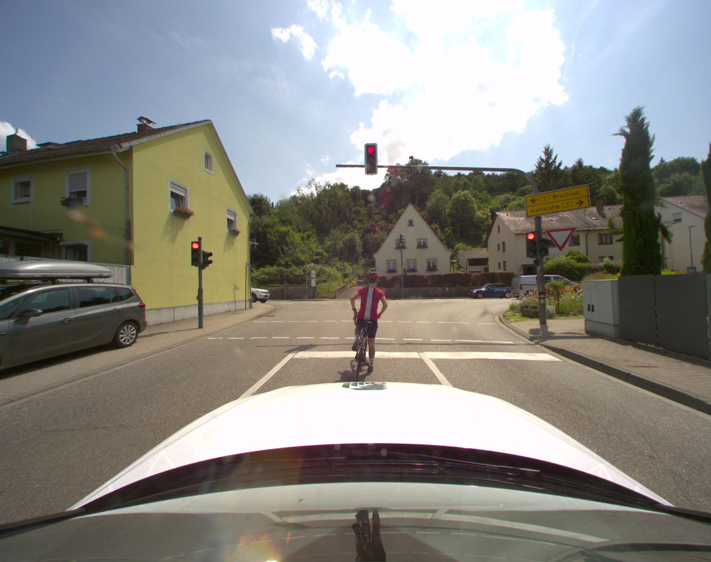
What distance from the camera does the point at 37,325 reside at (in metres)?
5.08

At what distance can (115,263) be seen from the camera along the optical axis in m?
9.66

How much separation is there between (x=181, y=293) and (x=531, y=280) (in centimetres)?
2299

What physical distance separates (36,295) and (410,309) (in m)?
12.7

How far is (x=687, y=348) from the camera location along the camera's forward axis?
15.3 ft

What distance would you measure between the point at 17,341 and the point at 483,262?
172 ft

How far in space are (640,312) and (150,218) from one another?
14807 millimetres

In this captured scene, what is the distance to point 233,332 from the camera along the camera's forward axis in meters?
8.87

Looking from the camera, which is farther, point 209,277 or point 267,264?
point 267,264

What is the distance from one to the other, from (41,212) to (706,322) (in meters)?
19.1

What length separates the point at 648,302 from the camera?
5.39 metres

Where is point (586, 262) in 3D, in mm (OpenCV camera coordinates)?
(23364, -1841, 26753)

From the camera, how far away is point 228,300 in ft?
49.6

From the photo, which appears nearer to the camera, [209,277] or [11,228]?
[11,228]

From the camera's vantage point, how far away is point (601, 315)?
21.6 ft

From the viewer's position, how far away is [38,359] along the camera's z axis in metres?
5.20

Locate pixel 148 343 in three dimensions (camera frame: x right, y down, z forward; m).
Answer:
(-5.59, 1.65, 7.38)

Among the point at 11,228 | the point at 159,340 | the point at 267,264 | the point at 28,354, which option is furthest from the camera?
the point at 267,264

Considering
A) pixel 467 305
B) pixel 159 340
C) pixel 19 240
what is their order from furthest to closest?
pixel 467 305 → pixel 19 240 → pixel 159 340

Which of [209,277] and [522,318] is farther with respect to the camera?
[209,277]

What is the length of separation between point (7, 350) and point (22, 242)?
8.12 meters

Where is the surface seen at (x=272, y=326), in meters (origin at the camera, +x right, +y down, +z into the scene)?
(-3.01, 1.64, 9.81)

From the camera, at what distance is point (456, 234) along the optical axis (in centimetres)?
6945
